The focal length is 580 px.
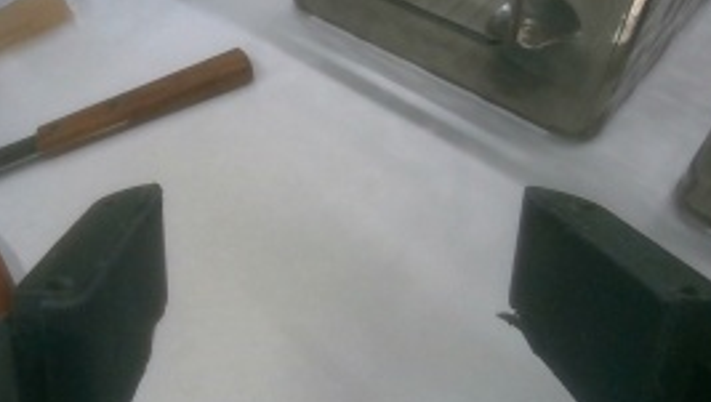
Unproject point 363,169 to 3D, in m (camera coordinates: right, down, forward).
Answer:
(0.002, -0.012, 0.222)

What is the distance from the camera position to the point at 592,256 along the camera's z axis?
0.083 m

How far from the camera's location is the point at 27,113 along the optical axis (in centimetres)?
25.5

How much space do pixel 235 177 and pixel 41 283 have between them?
0.161 meters

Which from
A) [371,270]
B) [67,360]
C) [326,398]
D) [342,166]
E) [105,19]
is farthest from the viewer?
[105,19]

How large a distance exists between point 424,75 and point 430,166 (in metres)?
0.047

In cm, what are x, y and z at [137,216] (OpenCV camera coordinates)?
(-3.3, 0.2, 8.4)

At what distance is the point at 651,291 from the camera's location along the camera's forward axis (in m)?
0.073

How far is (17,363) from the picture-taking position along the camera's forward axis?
0.061 metres

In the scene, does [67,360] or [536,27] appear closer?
[67,360]

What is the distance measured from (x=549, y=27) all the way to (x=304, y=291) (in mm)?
114

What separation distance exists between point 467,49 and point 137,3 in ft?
0.589

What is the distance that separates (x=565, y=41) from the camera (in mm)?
185

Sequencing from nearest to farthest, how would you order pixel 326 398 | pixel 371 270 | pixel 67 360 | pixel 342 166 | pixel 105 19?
pixel 67 360 → pixel 326 398 → pixel 371 270 → pixel 342 166 → pixel 105 19

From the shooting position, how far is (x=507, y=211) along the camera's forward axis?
208mm

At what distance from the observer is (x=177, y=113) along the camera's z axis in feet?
0.807

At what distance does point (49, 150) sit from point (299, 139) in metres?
0.108

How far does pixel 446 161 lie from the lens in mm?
221

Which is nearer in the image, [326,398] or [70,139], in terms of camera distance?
[326,398]

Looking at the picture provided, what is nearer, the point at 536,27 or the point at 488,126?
the point at 536,27

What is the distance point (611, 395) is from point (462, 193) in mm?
135

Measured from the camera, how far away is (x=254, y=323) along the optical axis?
0.192 metres

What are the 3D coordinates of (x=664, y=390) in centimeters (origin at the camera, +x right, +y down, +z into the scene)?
(3.6, 2.3, 7.4)
